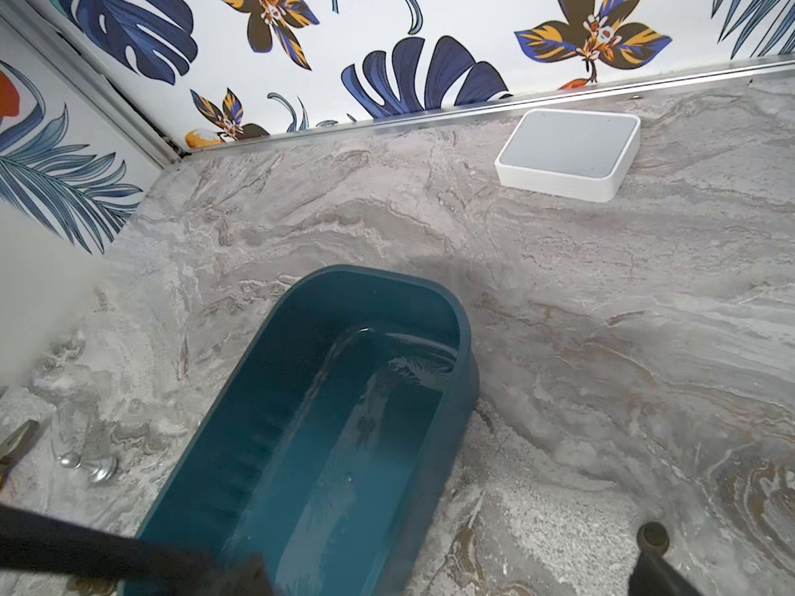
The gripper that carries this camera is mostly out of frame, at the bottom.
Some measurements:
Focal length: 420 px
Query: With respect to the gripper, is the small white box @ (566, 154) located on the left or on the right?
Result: Going by the photo, right.
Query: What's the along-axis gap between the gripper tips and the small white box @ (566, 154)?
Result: About 312 mm, forward only.
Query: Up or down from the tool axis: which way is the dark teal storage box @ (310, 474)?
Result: For pointing at the dark teal storage box @ (310, 474), the required vertical shift in the tool frame is down.
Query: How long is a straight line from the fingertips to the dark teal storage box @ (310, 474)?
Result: Around 245 mm to the dark teal storage box @ (310, 474).
